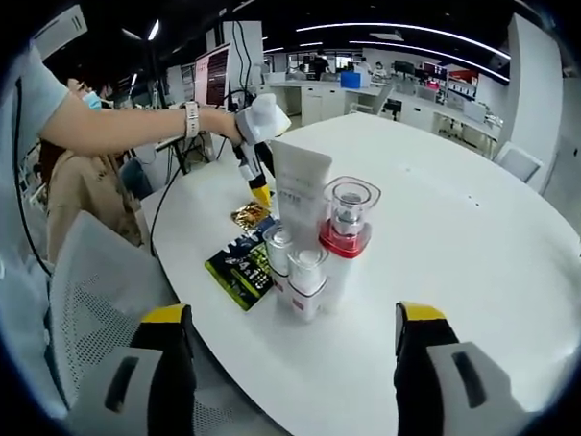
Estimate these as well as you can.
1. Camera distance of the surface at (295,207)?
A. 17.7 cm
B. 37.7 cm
A.
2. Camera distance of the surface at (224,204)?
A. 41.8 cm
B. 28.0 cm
A.
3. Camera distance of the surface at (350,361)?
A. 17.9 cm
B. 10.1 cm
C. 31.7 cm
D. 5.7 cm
A.
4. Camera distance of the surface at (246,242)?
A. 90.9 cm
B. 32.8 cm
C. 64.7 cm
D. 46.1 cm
B.
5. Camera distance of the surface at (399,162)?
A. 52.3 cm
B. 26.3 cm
A.
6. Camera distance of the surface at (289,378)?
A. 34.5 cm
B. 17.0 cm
B.
